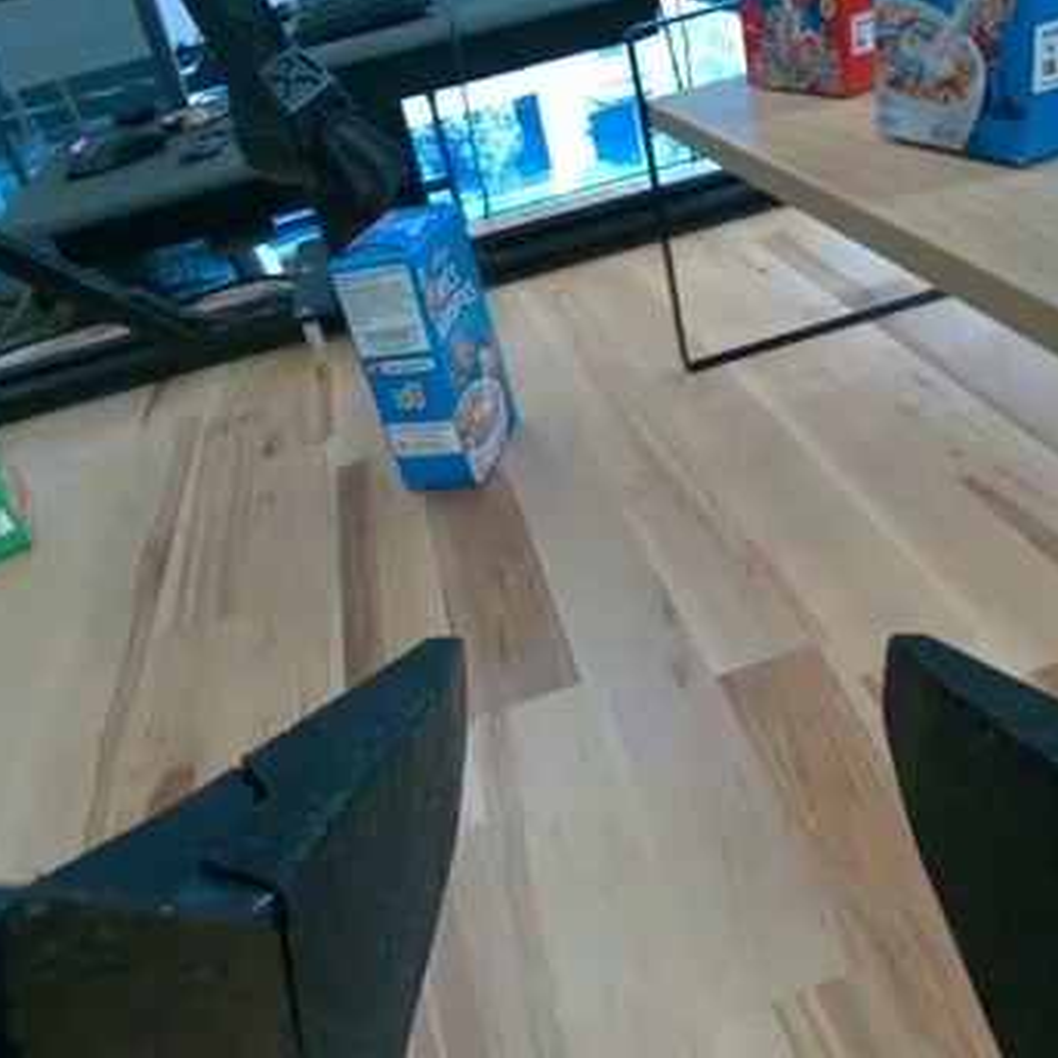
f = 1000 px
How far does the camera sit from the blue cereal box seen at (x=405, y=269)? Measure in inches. about 17.4 inches
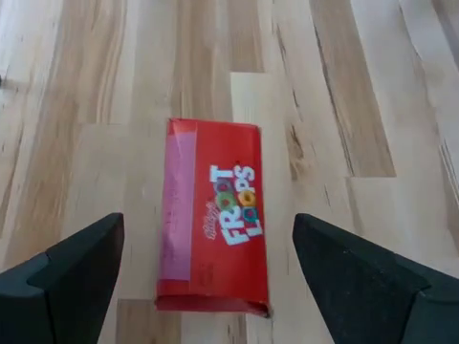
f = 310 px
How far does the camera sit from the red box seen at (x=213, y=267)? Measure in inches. about 3.9 inches
